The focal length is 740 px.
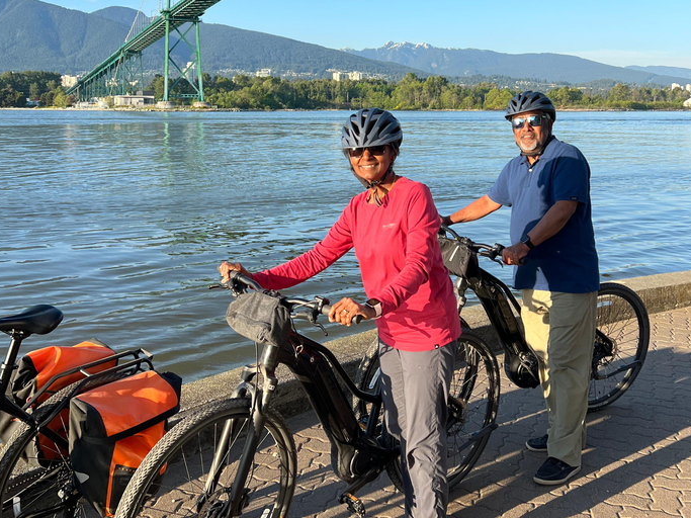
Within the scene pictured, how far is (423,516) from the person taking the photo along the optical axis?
10.1 feet

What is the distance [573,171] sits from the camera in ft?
12.1

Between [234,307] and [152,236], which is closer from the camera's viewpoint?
[234,307]

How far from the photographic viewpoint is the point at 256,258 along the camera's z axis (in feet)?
35.2

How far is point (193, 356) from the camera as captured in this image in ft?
21.6

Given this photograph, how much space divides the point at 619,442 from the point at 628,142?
4608 cm

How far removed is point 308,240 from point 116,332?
17.6 feet

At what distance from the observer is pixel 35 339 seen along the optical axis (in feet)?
22.6

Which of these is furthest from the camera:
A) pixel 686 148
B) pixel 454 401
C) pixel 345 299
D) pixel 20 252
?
pixel 686 148

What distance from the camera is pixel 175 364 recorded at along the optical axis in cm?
637

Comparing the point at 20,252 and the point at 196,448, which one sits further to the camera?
the point at 20,252

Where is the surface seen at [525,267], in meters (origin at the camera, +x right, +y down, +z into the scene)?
(0.98, 0.05, 4.01)

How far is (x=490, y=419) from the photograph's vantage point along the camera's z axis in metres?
3.97

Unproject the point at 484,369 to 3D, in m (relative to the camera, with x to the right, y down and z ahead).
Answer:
(0.74, 0.59, 3.92)

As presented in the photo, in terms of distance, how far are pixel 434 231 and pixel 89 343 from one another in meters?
1.61

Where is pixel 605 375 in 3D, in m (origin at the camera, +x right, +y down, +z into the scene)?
(1.68, 0.76, 4.75)

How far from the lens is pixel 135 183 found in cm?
2094

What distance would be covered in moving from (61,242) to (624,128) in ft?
219

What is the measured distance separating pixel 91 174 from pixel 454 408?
21669mm

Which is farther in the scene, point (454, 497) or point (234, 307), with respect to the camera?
point (454, 497)

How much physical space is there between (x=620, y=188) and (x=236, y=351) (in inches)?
681

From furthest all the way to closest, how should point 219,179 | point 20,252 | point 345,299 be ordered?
1. point 219,179
2. point 20,252
3. point 345,299

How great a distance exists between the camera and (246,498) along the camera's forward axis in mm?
2828
